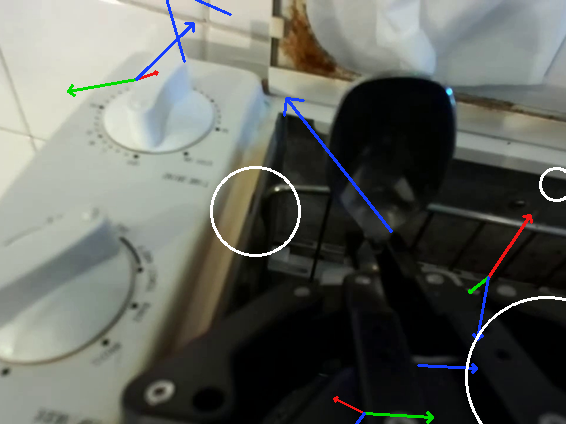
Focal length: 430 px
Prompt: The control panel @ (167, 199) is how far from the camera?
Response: 142 mm

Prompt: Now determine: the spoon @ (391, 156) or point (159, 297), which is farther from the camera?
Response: the spoon @ (391, 156)

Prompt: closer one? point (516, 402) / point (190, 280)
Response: point (516, 402)

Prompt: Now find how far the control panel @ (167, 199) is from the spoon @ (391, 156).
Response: 78 mm

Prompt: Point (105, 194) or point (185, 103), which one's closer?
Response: point (105, 194)

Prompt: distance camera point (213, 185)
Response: 148 mm

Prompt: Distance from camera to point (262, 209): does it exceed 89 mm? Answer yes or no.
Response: yes

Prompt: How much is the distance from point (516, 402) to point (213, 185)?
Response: 107 mm

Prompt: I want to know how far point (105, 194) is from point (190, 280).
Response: 42 mm

